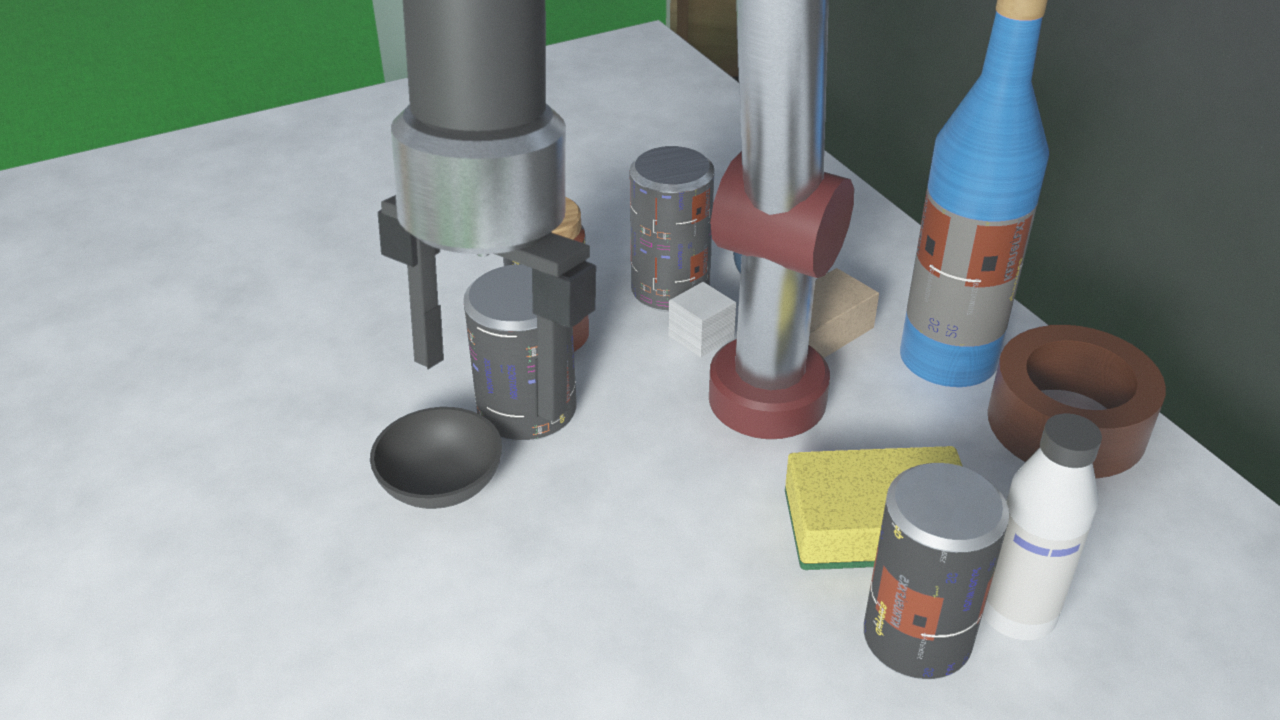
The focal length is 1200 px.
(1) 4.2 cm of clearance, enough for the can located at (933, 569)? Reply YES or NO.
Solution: NO.
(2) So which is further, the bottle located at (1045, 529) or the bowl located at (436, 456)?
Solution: The bowl.
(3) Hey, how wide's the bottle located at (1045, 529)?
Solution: 4.4 cm.
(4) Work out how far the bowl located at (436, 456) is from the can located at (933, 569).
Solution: 36.9 cm.
